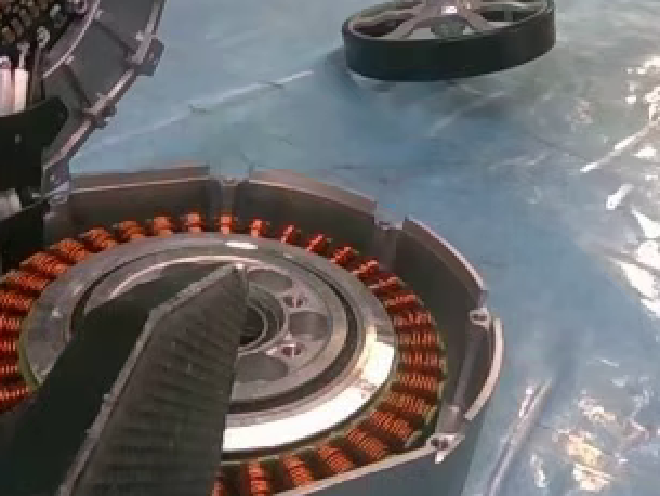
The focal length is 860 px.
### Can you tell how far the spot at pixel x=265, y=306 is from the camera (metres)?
0.150 metres

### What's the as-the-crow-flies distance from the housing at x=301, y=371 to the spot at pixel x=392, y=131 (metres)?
0.162 metres

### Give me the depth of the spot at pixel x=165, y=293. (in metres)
0.087 metres

